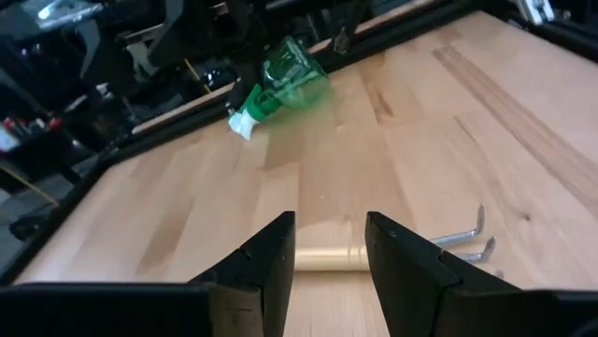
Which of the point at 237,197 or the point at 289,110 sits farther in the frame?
the point at 289,110

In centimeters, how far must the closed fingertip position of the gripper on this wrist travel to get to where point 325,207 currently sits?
16.5

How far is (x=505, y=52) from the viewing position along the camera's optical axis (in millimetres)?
334

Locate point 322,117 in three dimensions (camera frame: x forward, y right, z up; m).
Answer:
(0.396, 0.027, 0.071)

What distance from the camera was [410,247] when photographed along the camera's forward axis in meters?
0.076

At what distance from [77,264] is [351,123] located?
38.9 cm

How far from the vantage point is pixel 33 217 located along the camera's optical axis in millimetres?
492

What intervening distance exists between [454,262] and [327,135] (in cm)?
29.9

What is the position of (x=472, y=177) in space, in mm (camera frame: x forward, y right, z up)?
(230, 130, -4)

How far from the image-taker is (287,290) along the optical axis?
0.086m

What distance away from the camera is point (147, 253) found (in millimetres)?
337

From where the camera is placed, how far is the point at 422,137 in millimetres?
287

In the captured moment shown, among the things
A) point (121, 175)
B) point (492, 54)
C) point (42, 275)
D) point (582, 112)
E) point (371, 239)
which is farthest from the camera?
point (121, 175)

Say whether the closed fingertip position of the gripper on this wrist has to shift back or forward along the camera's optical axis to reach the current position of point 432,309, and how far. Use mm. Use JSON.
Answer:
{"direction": "back", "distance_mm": 48}

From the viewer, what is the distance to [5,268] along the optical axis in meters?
0.427

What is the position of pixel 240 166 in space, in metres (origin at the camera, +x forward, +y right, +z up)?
(0.392, -0.079, 0.007)

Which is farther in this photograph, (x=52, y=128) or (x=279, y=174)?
(x=52, y=128)

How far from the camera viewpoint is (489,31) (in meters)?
0.384

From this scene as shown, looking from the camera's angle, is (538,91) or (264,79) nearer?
(538,91)

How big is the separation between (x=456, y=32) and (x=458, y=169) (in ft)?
0.913

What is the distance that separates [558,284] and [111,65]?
1.254ft

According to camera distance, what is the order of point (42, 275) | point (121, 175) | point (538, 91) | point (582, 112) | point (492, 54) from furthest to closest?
point (121, 175) > point (42, 275) > point (492, 54) > point (538, 91) > point (582, 112)

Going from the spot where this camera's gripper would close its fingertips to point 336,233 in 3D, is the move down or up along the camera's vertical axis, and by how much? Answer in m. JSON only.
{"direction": "down", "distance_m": 0.031}

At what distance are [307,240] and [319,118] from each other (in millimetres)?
194

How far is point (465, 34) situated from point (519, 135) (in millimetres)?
230

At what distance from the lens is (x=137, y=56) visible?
30.6 centimetres

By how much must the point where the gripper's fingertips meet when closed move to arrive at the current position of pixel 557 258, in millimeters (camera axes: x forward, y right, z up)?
(57, 132, -29)
